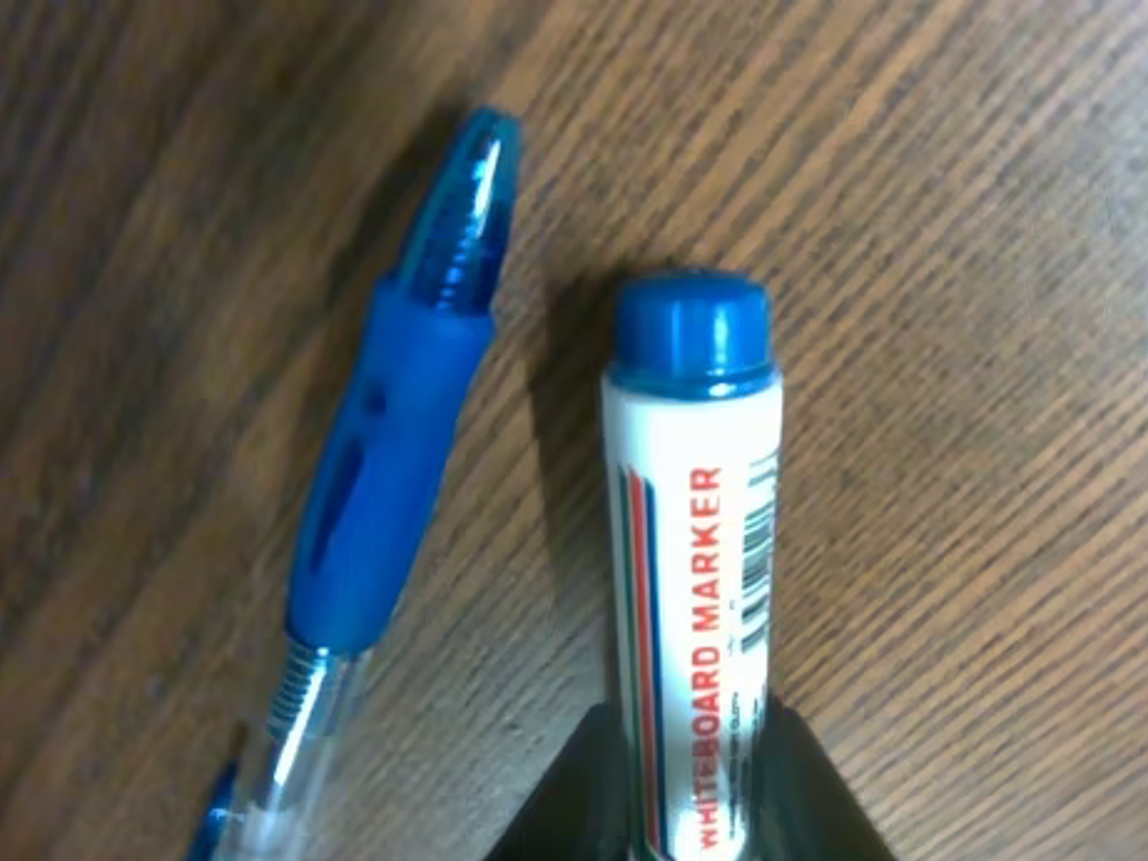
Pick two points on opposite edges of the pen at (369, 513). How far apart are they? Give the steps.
Actual span ≈ 1.1 cm
Edges: (312, 494), (423, 531)
Span in the image = sqrt((423 - 312)^2 + (531 - 494)^2) = 117 px
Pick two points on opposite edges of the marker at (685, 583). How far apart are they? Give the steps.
Actual span ≈ 1.5 cm
Edges: (616, 583), (770, 583)
Span in the image = 770 - 616 = 154 px
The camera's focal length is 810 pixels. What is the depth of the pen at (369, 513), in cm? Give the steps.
Distance from the camera = focal length * actual span / span in the image = 810 * 1.1 / 117 = 7.6 cm
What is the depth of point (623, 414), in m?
0.070
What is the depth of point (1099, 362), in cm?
7.6
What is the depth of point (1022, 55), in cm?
6.7
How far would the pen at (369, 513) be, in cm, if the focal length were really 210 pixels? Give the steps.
Distance from the camera = focal length * actual span / span in the image = 210 * 1.1 / 117 = 2.0 cm
